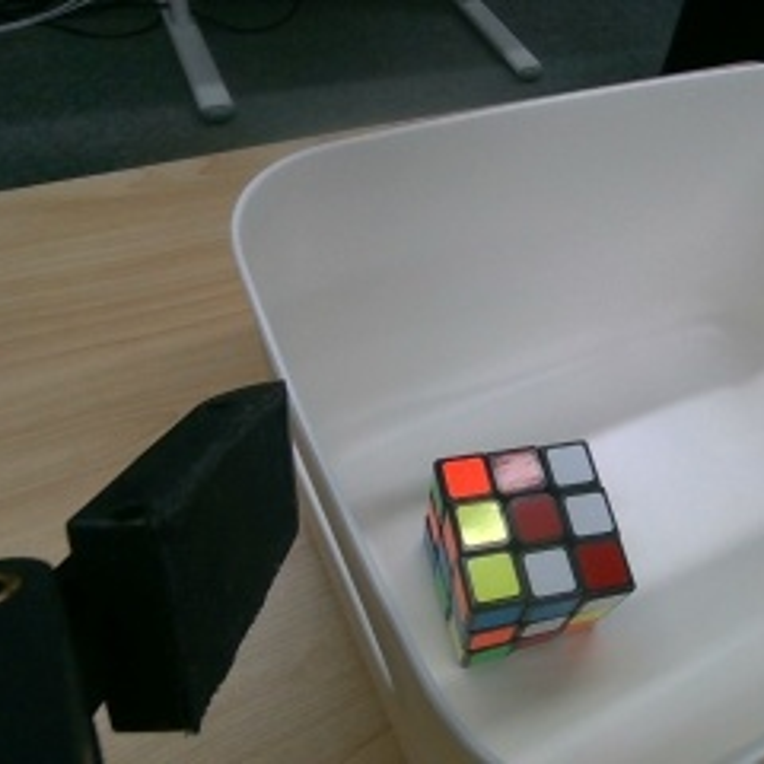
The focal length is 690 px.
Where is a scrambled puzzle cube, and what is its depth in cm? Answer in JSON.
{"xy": [533, 577], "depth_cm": 21.9}
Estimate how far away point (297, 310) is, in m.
0.225
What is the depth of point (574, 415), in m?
0.327
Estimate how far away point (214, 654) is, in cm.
7.3
